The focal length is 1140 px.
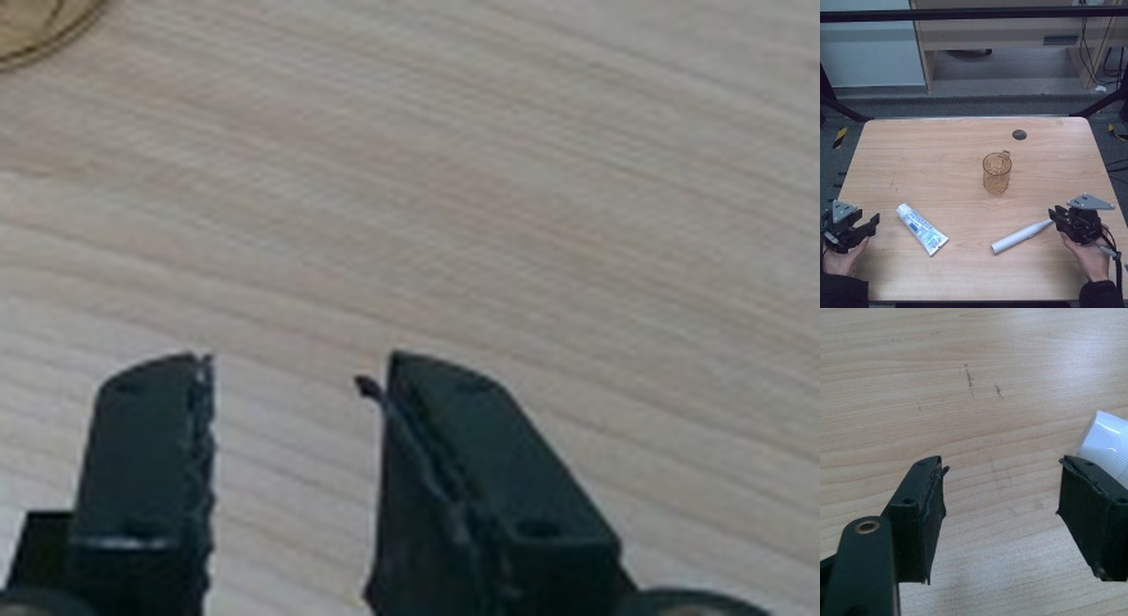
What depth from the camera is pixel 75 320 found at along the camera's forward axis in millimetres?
198

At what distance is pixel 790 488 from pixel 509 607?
0.420ft

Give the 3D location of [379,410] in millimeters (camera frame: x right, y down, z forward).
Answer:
(-6, 17, 193)

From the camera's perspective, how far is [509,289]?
0.213 meters

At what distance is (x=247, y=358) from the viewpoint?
0.648 feet

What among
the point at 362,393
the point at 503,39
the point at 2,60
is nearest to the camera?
the point at 362,393

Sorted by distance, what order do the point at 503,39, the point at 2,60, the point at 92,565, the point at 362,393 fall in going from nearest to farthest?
the point at 92,565 → the point at 362,393 → the point at 2,60 → the point at 503,39

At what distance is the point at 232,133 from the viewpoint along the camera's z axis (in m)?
0.231

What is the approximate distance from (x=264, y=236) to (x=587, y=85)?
78 mm

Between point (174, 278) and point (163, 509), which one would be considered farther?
point (174, 278)

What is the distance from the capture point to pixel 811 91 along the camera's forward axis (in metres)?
0.253

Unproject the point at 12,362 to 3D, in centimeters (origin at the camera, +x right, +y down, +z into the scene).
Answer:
(-7.0, 0.9, 19.1)

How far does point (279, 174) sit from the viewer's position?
225 millimetres

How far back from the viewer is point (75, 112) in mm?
232

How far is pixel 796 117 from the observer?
248 millimetres

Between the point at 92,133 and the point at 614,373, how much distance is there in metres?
0.112

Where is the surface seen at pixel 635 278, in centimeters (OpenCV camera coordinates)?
(3.9, -0.5, 21.7)

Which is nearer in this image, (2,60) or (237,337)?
(237,337)

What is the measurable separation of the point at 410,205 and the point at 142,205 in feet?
0.168

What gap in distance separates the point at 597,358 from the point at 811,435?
3.6 cm

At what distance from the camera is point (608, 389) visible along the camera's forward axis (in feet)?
0.660

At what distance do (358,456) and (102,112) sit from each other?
3.81 inches

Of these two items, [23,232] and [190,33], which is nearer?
[23,232]
